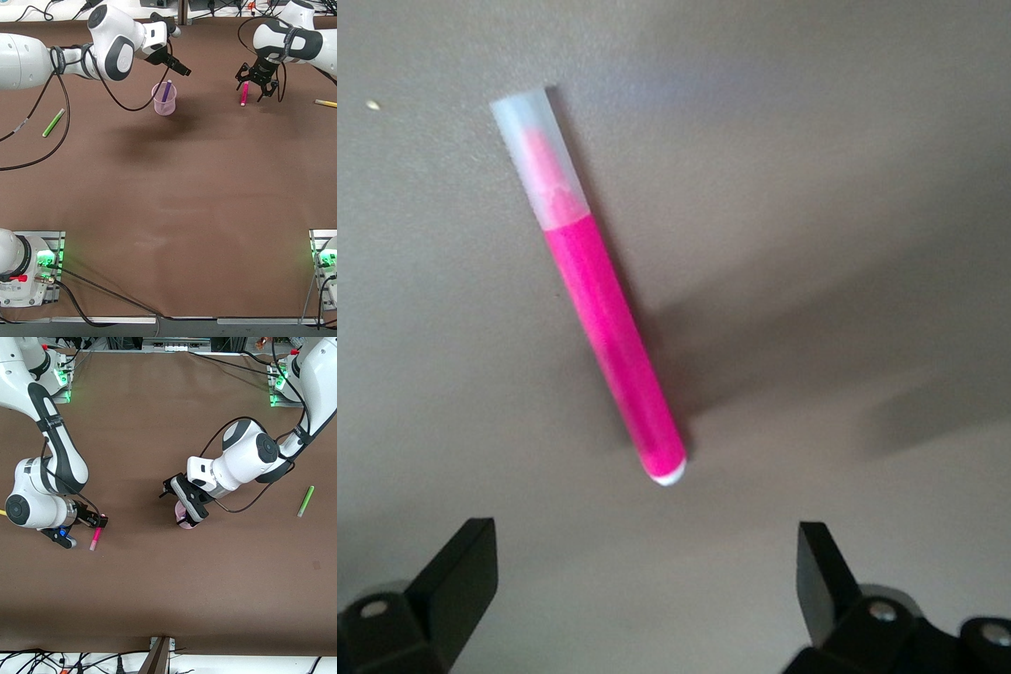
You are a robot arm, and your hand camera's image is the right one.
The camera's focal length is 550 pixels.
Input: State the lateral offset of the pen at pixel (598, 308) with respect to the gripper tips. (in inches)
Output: Roughly 0.6 in to the left for the pen at pixel (598, 308).
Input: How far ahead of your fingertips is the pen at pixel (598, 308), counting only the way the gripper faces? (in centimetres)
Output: 1.0 cm more.
